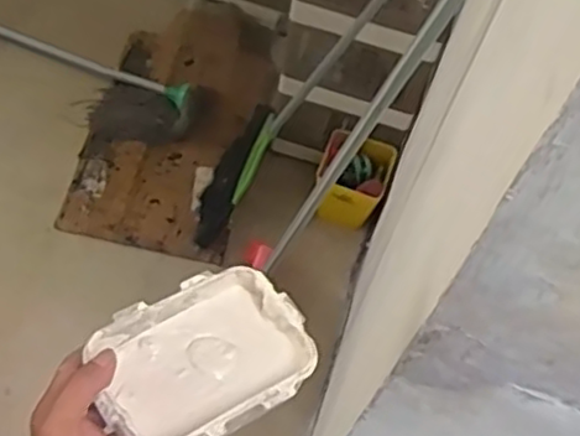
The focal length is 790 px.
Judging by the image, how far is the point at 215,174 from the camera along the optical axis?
1.843 meters

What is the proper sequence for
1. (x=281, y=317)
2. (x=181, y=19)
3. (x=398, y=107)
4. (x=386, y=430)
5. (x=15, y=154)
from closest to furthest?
(x=281, y=317)
(x=386, y=430)
(x=398, y=107)
(x=15, y=154)
(x=181, y=19)

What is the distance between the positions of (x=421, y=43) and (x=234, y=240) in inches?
37.50

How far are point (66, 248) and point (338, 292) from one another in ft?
1.995

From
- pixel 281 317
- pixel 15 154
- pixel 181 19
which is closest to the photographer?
pixel 281 317

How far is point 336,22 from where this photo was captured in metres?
1.502

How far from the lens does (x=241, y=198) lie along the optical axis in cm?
176.3

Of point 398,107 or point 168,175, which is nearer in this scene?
point 398,107

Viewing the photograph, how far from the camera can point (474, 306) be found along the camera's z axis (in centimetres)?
54.0

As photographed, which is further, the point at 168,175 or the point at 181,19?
the point at 181,19

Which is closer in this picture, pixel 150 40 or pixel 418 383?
pixel 418 383

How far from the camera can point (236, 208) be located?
1783mm

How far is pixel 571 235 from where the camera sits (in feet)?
1.483

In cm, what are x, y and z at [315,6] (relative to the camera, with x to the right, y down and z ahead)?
(4.9, -40.0, 150.3)

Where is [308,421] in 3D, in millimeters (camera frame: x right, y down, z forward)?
(36, 398, 1550)

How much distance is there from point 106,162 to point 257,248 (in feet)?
1.537

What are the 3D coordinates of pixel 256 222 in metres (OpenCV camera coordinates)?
(-0.076, 0.010, 1.795)

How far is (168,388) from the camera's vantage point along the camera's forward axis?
0.518 metres

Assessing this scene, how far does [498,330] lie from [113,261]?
1270 millimetres

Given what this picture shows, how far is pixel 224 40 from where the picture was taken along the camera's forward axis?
204.3 centimetres

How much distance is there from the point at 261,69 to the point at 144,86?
1.050ft

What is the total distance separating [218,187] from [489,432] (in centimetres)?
116.2

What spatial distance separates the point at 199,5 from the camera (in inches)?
83.70
